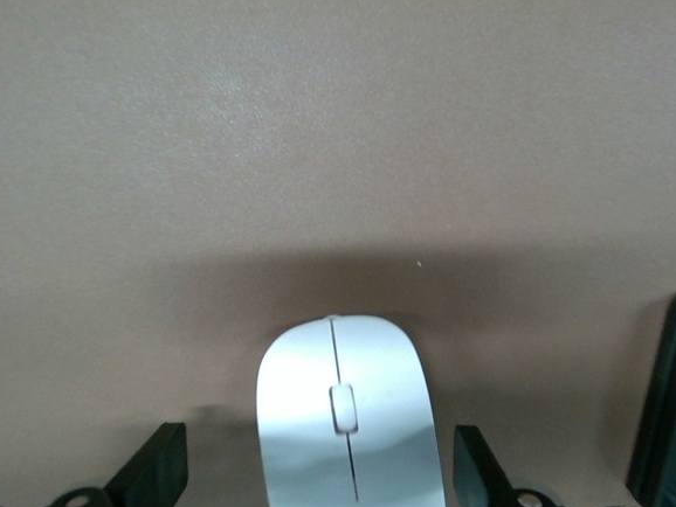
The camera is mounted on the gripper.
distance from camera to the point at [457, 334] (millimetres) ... 163
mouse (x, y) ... [346, 429]
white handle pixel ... no white handle in this image
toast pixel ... toast not visible
